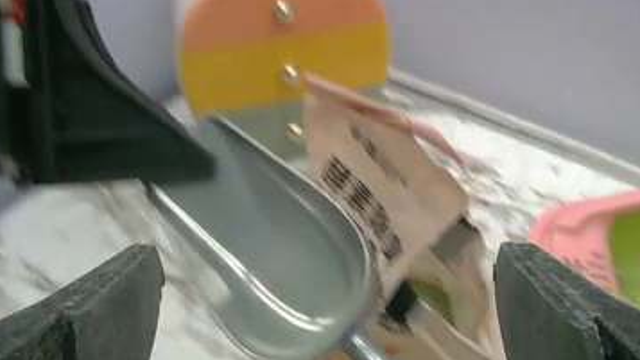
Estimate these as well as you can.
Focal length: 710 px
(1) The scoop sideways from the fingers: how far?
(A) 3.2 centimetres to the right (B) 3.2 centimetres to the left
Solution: (B) 3.2 centimetres to the left
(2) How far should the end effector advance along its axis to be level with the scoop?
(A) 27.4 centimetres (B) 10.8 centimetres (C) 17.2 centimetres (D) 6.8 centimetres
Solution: (B) 10.8 centimetres
